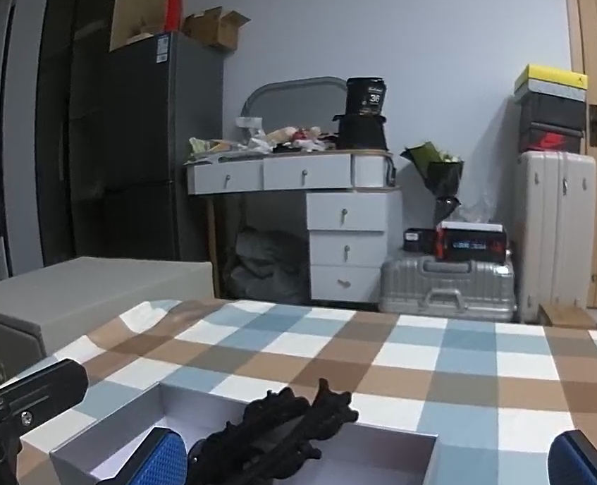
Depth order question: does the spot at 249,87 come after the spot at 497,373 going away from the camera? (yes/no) yes
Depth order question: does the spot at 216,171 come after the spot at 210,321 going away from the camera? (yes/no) yes
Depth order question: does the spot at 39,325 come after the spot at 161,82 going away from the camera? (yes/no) no
